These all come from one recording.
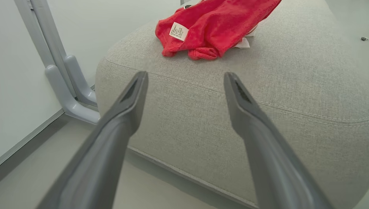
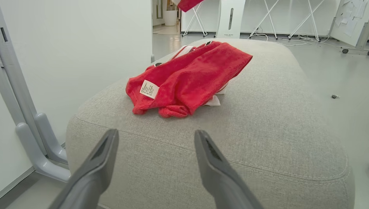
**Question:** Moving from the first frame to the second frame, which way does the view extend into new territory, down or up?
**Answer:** Up.

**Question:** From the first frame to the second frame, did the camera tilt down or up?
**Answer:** Up.

